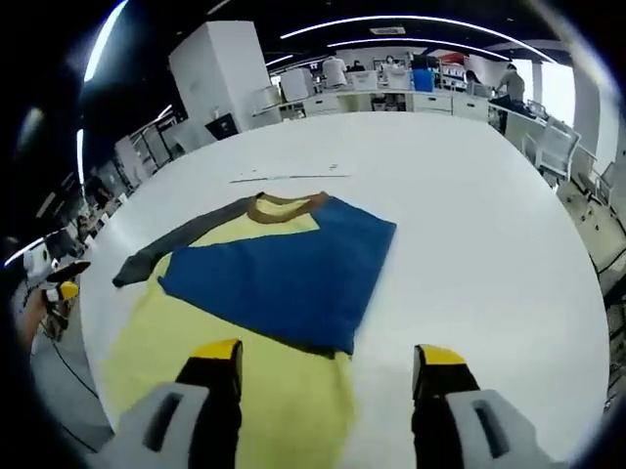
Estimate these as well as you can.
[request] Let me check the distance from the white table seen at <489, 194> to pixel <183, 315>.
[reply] 46.1 cm
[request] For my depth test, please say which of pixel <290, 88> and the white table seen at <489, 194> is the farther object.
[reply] Pixel <290, 88>
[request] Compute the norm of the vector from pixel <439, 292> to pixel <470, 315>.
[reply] 3.7 cm
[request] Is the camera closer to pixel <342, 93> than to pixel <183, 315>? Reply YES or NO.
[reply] NO
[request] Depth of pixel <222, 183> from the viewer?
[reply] 45.9 cm
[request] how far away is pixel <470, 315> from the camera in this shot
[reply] 13.8 cm
